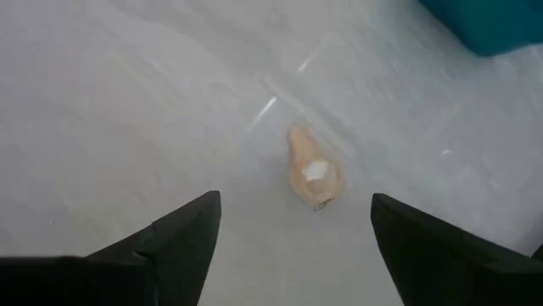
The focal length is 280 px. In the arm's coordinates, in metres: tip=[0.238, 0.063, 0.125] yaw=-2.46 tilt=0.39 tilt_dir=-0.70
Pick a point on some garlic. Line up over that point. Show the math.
Garlic: at (313, 170)
Spot straight below the gripper: (297, 179)
Offset right in the picture ≈ 0.013 m
Offset up in the picture ≈ 0.007 m
Picture right, in the arm's axes = (cos(yaw), sin(yaw)) = (cos(-2.46), sin(-2.46)) = (-0.777, -0.630)
Picture up, in the arm's axes = (-sin(yaw), cos(yaw)) = (0.630, -0.777)
Move = offset right × picture right + offset up × picture up = 0.013 × (-0.777, -0.630) + 0.007 × (0.630, -0.777) = (-0.006, -0.014) m
Goal = tip + move = (0.238, 0.063) + (-0.006, -0.014) = (0.232, 0.049) m
Length of the move = √((-0.006)² + (-0.014)²) = 0.015 m
Already lined up (within 0.02 m)? 0.015 < 0.02, so yes
